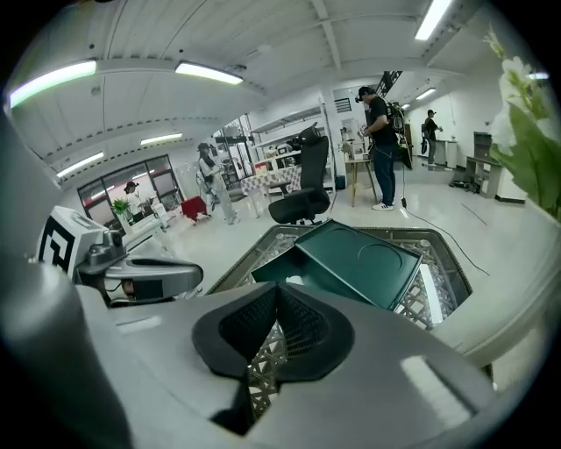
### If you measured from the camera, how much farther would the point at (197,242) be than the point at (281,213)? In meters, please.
1.10 meters

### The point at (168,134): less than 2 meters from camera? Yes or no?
No

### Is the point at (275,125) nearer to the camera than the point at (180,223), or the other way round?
The point at (275,125)

